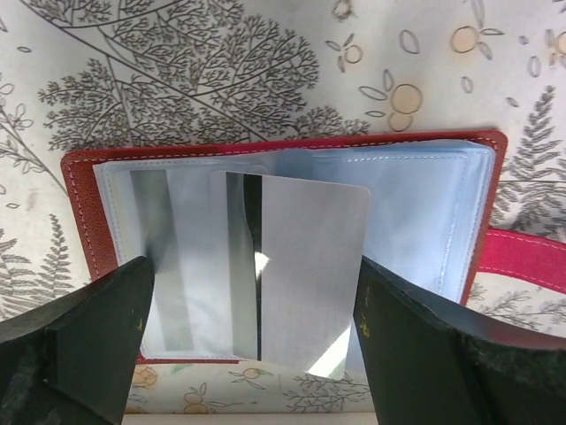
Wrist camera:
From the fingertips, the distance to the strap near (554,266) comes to 4.9 in.
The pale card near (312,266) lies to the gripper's right.
